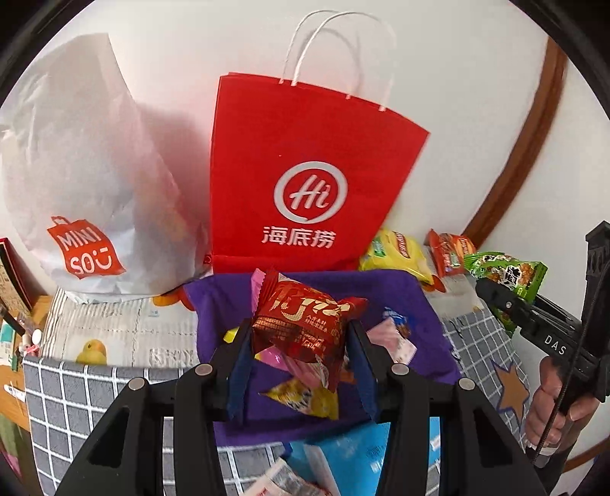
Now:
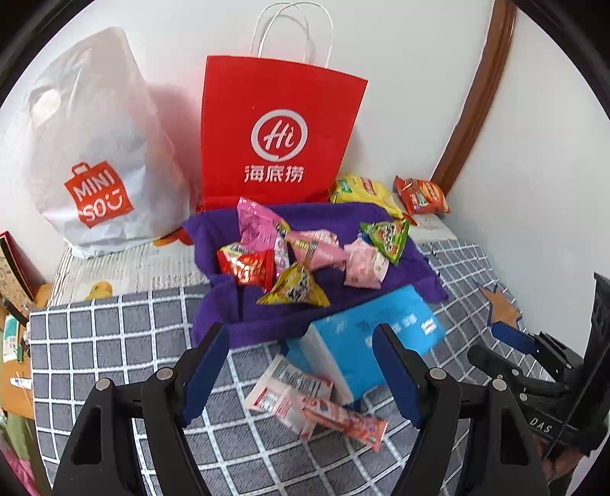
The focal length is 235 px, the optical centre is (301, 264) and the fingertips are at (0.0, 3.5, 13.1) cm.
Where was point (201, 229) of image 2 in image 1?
[206, 300]
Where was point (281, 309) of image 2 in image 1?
[285, 415]
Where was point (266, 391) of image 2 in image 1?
[264, 491]
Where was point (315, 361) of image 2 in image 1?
[318, 474]
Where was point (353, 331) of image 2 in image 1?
[362, 458]
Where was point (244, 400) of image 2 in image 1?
[242, 493]
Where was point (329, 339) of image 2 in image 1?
[334, 464]
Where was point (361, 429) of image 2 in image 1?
out of view
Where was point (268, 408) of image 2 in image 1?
out of view
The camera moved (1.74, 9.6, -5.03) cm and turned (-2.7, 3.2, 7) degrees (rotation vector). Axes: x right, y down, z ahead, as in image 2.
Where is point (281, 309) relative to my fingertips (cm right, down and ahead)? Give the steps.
In image 1: (285, 415)
Lens distortion: too large to triangulate
Depth by eye ~ 28.1 cm
Right of the camera = (x - centre x) * depth / focal length = (281 - 301) * 28.1 / 235 = -2.4 cm
Down from the camera = (y - centre y) * depth / focal length = (309 - 264) * 28.1 / 235 = 5.4 cm
Offset = (right, down, depth) - fingertips = (-2.4, 5.4, 28.1) - (0.0, 3.5, 13.1) = (-2.4, 1.9, 15.0) cm
If I closed now, would that point be between the fingertips? no
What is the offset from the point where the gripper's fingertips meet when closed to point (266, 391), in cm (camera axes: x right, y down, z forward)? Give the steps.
In image 1: (264, 491)
Lens distortion: too large to triangulate
Depth by eye ~ 20.4 cm
Right of the camera ~ -3.4 cm
Down from the camera ~ 12.3 cm
Offset = (right, down, depth) - fingertips = (-3.4, 12.3, 20.4) - (0.0, 3.5, 13.1) = (-3.4, 8.8, 7.3) cm
If I closed now, would that point be between the fingertips? no
